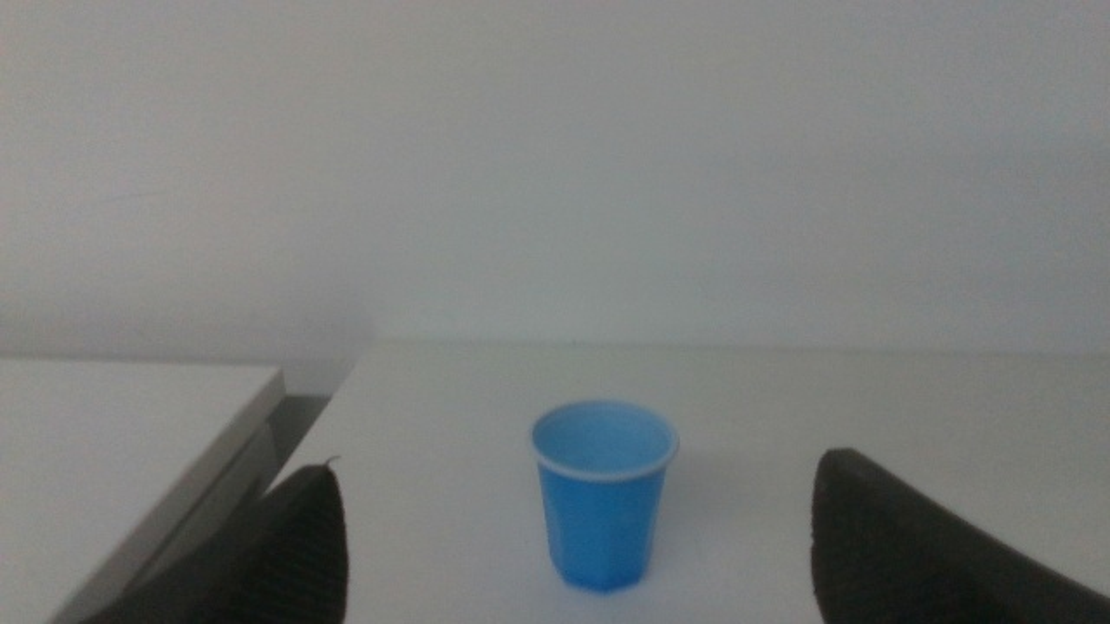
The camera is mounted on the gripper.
What's the minimum gripper opening that fits around the cup? In inches, please. Just the number. Answer: 2.2
Determine the length of the cup. In inches, please. Just the number. Answer: 3.7
